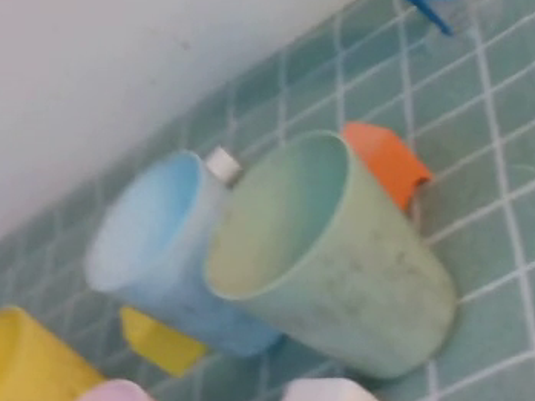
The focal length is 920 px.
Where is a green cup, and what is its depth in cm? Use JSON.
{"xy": [315, 251], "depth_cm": 33.7}
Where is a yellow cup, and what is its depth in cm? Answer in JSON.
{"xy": [42, 374], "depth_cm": 44.5}
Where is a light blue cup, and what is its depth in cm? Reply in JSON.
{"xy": [167, 267], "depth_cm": 42.1}
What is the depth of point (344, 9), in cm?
65.2
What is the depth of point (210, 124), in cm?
68.0
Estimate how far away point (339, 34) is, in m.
0.633
